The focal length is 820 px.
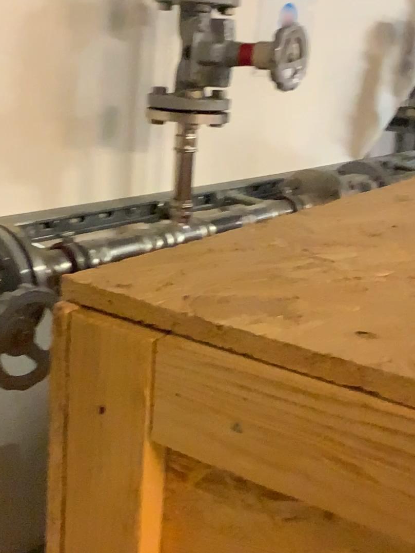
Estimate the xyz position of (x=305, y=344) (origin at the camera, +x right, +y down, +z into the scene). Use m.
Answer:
(0.05, 0.03, 0.40)

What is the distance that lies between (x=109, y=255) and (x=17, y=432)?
0.40 metres

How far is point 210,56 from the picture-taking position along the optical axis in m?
1.35

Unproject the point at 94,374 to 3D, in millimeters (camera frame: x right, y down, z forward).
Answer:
(-63, 55, 455)

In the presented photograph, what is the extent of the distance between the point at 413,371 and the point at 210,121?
113 centimetres

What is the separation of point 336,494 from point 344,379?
55 mm

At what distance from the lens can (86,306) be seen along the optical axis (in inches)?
17.9

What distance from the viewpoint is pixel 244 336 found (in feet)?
1.34

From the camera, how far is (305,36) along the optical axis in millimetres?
2018

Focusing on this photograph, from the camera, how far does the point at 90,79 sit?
1415 mm

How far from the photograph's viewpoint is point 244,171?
6.14 ft

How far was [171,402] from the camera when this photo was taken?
16.8 inches

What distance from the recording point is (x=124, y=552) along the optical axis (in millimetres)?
470

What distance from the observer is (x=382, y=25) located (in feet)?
7.36

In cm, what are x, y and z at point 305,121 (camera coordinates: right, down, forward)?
(24, -38, 206)
